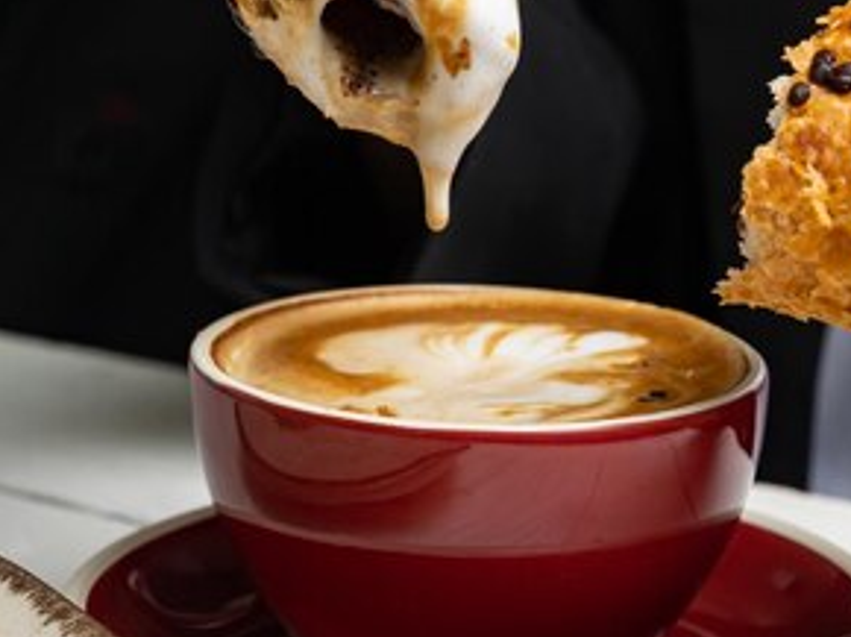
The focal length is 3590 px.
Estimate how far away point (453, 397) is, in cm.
66.4
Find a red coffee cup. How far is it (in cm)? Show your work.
Position in the image: (473, 515)
Endpoints: (215, 503), (732, 526)
Span in the image = √((732 - 215)² + (526 - 503)²) = 518 px
True span ≈ 9.1 cm
Depth = focal length × true span / span in the image = 3590 × 9.1 / 518 = 63.1 cm
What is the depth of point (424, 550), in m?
0.630
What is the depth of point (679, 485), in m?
0.634
